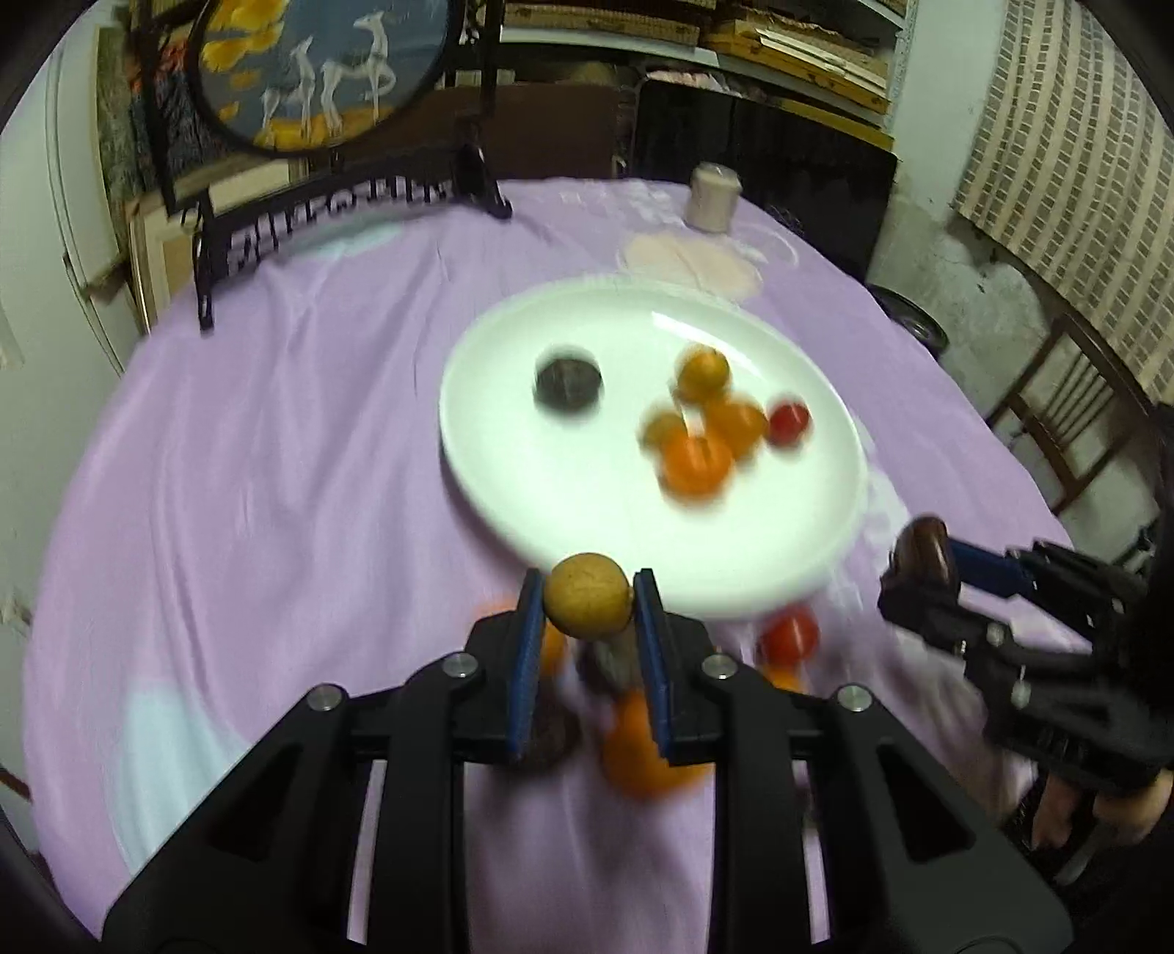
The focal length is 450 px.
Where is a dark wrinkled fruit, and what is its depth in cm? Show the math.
Pixel: (569, 385)
Edges: (536, 384), (601, 384)
Span in pixels = 601 − 536 = 65 px
Actual span ≈ 3.8 cm
Distance = focal length × actual span ÷ span in pixels = 450 × 3.8 ÷ 65 = 26.3 cm
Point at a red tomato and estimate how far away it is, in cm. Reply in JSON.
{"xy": [789, 419], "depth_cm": 25.8}
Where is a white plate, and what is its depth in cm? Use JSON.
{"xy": [560, 485], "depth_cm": 23.8}
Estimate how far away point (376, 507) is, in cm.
21.8
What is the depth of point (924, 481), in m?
0.277
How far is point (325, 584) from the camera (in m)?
0.187
